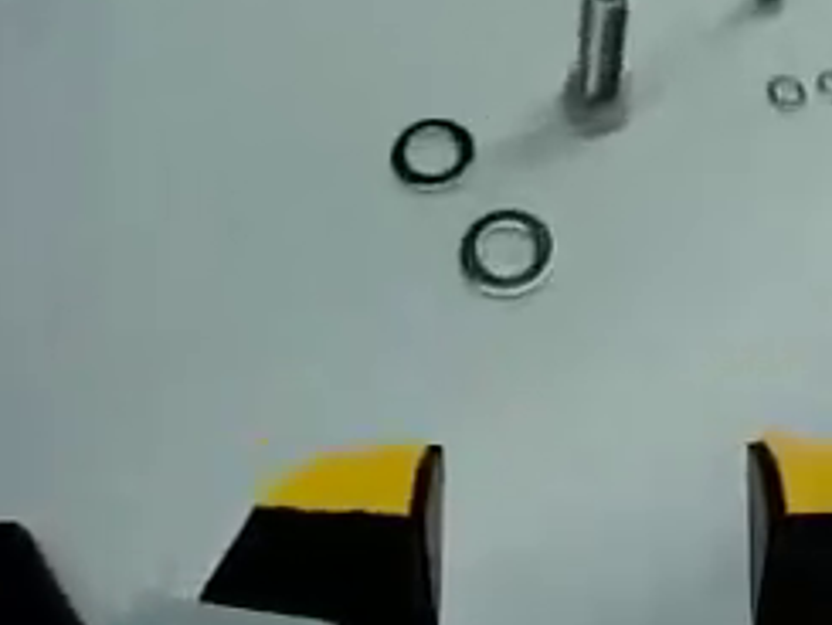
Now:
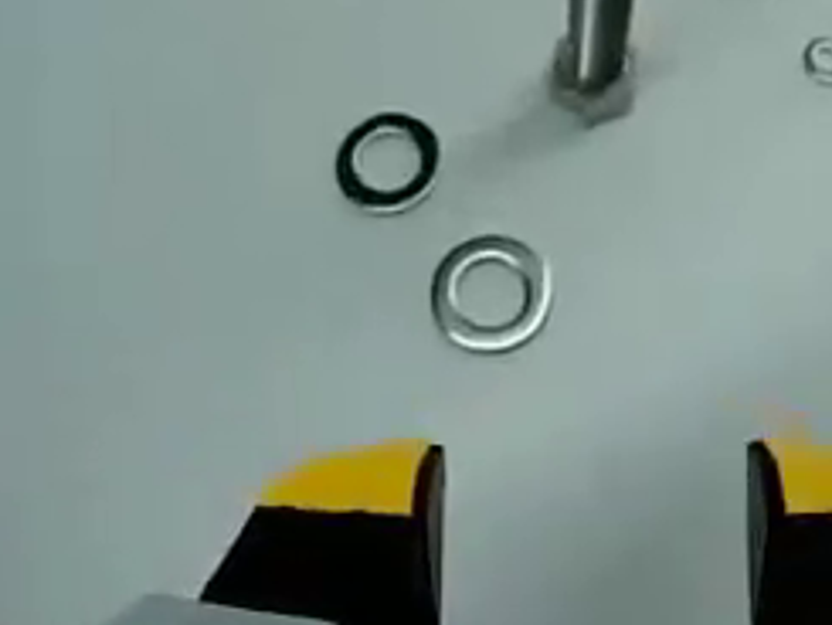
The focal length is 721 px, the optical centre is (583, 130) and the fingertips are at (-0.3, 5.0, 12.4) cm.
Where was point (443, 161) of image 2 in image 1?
[476, 155]
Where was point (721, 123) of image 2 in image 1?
[698, 137]
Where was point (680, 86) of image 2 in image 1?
[667, 109]
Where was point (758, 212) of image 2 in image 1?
[725, 205]
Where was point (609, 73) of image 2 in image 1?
[609, 89]
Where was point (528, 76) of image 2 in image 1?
[544, 98]
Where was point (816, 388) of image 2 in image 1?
[783, 367]
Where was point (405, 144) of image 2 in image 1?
[446, 141]
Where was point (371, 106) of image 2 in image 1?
[420, 114]
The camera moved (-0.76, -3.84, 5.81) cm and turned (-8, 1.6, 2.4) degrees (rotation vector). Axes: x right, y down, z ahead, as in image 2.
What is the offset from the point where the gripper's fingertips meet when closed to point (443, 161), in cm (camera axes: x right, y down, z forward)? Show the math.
In image 1: (476, 155)
Lens distortion: small
Without the rotation = (476, 155) rotated by (8, -1.6, -2.4) degrees = (454, 59)
Shift in y = 59 - 161 = -102 px
Pixels from centre = 59 - 130 = -71 px
Depth = (focal length * move down - pixels from centre * move ahead) / shift = (721 * (-3.84) - (-71) * 5.81) / (-102) = (-2768.64 - (-412.51)) / (-102) = -2356.13 / (-102) = 23.1 cm
Right of the camera = (x - centre x) * depth / focal length = (443 - 583) * 23.1 / 721 = -4.5 cm
Down from the camera = (y - centre y) * depth / focal length = (161 - 130) * 23.1 / 721 = 1.0 cm
From the fingertips = (right, down, depth) - fingertips = (-4.5, 1.0, 23.1) - (-0.3, 5.0, 12.4) = (-4.2, -4.0, 10.7) cm
If I closed now, would that point be between the fingertips? no
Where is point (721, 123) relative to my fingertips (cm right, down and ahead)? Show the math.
In image 1: (698, 137)
Lens distortion: small
Without the rotation = (698, 137) rotated by (8, -1.6, -2.4) degrees = (676, 32)
Shift in y = 32 - 123 = -91 px
Pixels from centre = 32 - 130 = -98 px
Depth = (focal length * move down - pixels from centre * move ahead) / shift = (721 * (-3.84) - (-98) * 5.81) / (-91) = (-2768.64 - (-569.38)) / (-91) = -2199.26 / (-91) = 24.2 cm
Right of the camera = (x - centre x) * depth / focal length = (721 - 583) * 24.2 / 721 = 4.6 cm
Down from the camera = (y - centre y) * depth / focal length = (123 - 130) * 24.2 / 721 = -0.2 cm
From the fingertips = (right, down, depth) - fingertips = (4.6, -0.2, 24.2) - (-0.3, 5.0, 12.4) = (4.9, -5.2, 11.8) cm
If I closed now, would that point be between the fingertips? no
